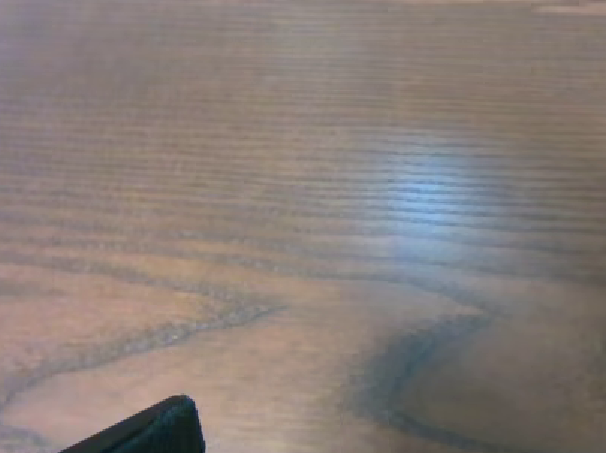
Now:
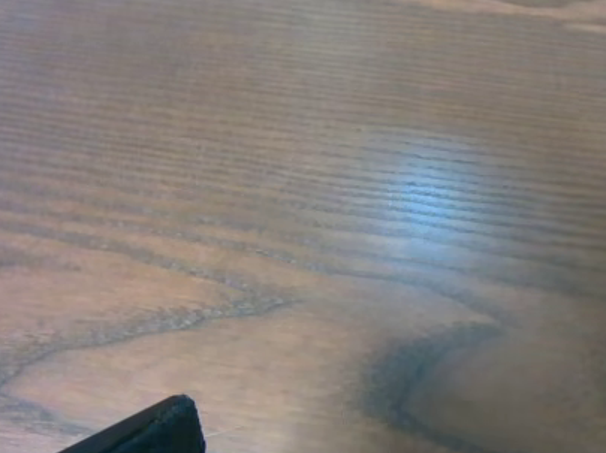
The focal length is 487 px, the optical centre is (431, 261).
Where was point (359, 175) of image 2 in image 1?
[337, 177]
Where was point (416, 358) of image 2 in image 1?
[404, 355]
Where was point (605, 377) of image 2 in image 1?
[596, 360]
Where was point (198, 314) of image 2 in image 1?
[184, 329]
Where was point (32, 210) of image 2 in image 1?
[13, 238]
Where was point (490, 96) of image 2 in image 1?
[463, 87]
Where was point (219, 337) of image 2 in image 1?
[206, 349]
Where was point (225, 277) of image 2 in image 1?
[209, 289]
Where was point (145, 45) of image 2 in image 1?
[116, 65]
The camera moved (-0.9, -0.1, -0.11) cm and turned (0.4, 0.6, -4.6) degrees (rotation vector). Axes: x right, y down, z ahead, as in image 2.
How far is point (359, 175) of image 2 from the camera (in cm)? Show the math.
Same point in image 1: (337, 177)
Lens distortion: small
Without the rotation = (337, 177) rotated by (-0.4, -0.6, 4.6) degrees = (339, 173)
Disparity in x = 339 − 359 = -20 px
Pixels from centre = 339 − 431 = -92 px
Depth = (focal length × move right − pixels from centre × move ahead) ÷ disparity = (487 × (-0.9) − (-92) × (-0.11)) ÷ (-20) = (-438.3 − 10.12) ÷ (-20) = -448.42 ÷ (-20) = 22.4 cm
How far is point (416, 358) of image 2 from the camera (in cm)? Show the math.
Same point in image 1: (404, 355)
Lens distortion: small
Without the rotation = (404, 355) rotated by (-0.4, -0.6, 4.6) degrees = (391, 356)
Disparity in x = 391 − 416 = -25 px
Pixels from centre = 391 − 431 = -40 px
Depth = (focal length × move right − pixels from centre × move ahead) ÷ disparity = (487 × (-0.9) − (-40) × (-0.11)) ÷ (-25) = (-438.3 − 4.4) ÷ (-25) = -442.7 ÷ (-25) = 17.7 cm
